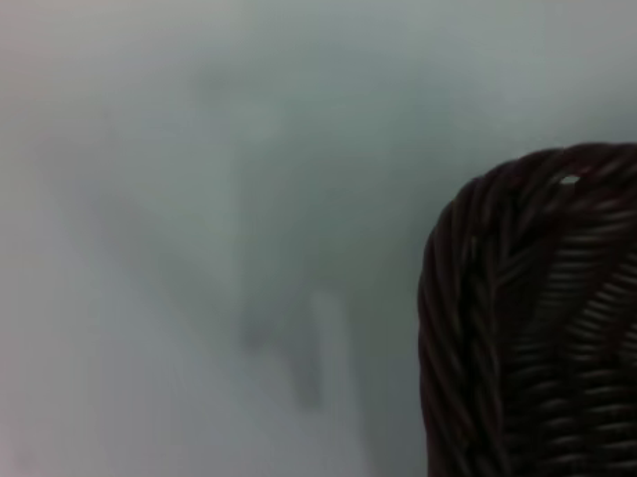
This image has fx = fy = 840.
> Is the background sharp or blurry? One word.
Blurry
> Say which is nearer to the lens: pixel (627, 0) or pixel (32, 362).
Pixel (32, 362)
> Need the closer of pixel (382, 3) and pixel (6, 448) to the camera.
Pixel (6, 448)
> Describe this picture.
A dark brown woven basket with a braided rim is partly visible at the lower right, against a very blurry pale grey-green background.
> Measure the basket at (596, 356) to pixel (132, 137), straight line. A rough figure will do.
168 millimeters
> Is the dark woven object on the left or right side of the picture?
On the right side
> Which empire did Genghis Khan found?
The Mongol Empire
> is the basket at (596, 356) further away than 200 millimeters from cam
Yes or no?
Yes
